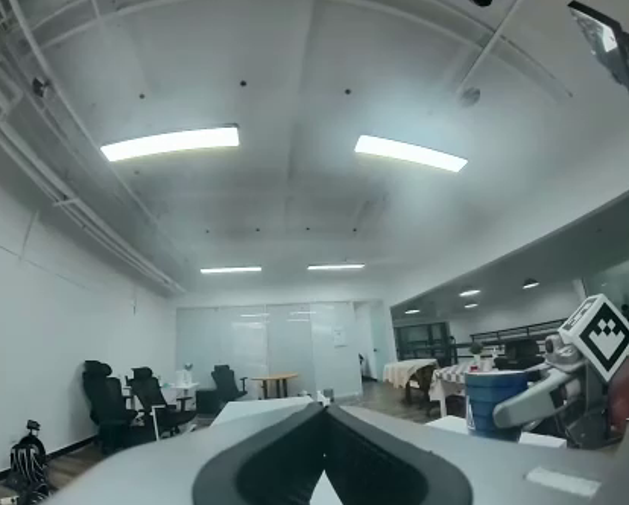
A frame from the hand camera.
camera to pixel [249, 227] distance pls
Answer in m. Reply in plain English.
Estimated at 4.94 meters.
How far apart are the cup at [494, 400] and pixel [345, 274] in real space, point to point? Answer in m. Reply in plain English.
Around 6.13 meters.
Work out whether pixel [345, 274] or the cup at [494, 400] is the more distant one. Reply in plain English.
Pixel [345, 274], by depth.
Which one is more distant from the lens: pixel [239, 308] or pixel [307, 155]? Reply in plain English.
pixel [239, 308]
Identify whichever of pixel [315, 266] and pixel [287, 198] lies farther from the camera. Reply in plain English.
Pixel [315, 266] is farther.
